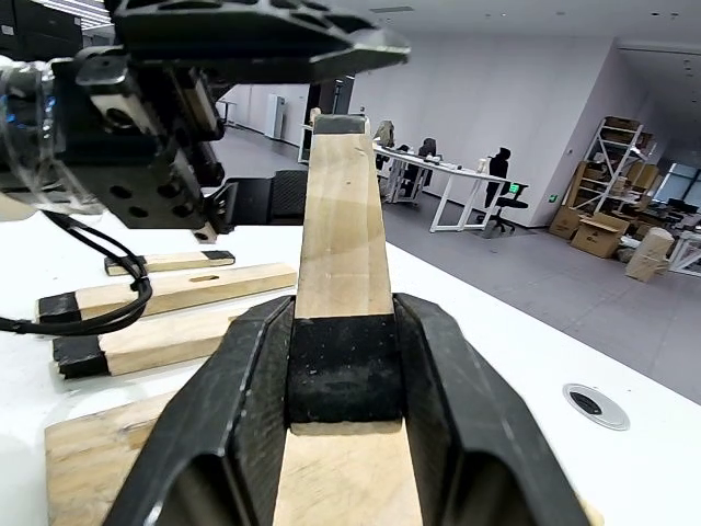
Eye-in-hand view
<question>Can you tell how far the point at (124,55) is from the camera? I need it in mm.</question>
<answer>I'd say 102mm.</answer>
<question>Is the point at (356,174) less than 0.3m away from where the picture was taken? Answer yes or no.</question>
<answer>yes</answer>
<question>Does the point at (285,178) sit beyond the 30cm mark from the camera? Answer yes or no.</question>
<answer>no</answer>
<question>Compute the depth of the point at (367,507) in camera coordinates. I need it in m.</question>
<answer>Maybe 0.164m.</answer>
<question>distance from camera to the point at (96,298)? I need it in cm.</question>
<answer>I'd estimate 27.5cm.</answer>
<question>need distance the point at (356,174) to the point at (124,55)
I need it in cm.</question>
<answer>It's about 8.5cm.</answer>
